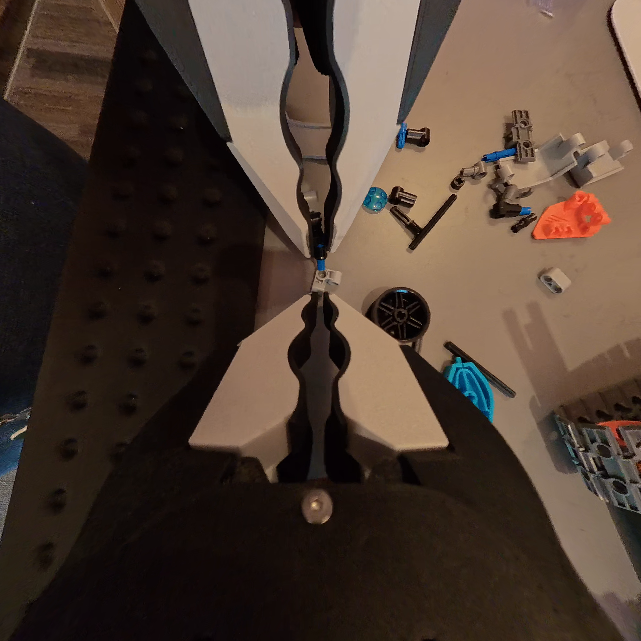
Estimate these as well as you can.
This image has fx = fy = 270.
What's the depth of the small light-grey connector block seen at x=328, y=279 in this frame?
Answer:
6.3in.
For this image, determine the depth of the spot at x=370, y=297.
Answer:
6.4in.
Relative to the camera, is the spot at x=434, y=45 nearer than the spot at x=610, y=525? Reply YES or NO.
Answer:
YES.
